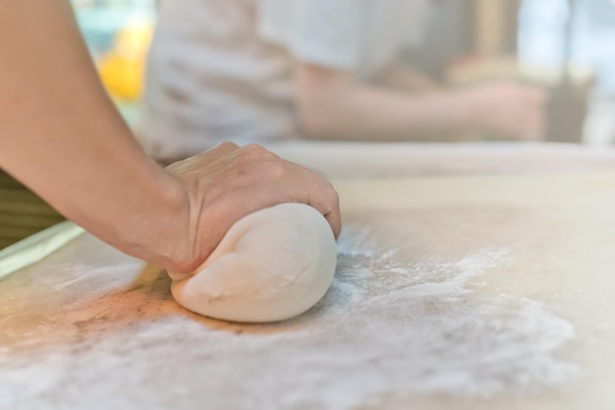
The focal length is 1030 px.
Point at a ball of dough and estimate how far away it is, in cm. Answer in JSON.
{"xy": [264, 266], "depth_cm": 76.3}
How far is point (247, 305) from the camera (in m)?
0.767
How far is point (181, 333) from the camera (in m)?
0.769
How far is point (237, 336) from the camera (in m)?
0.766
